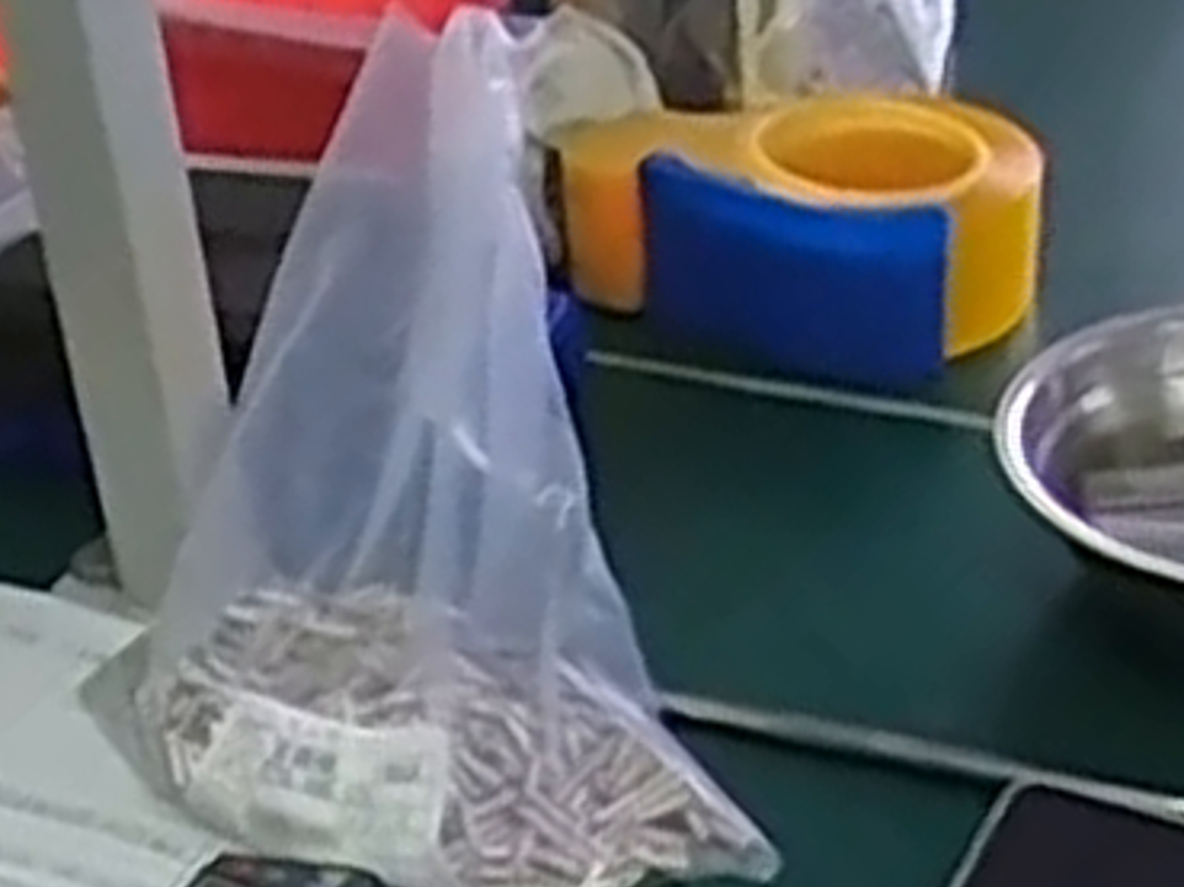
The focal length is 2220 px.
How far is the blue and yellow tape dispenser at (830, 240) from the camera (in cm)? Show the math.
Edges: (560, 218), (1042, 246)
Physical size ≈ 16.6 cm
Size in pixels = √((1042 - 560)² + (246 - 218)²) = 483 px
Depth = focal length · physical size / size in pixels = 2220 · 16.6 / 483 = 76.3 cm
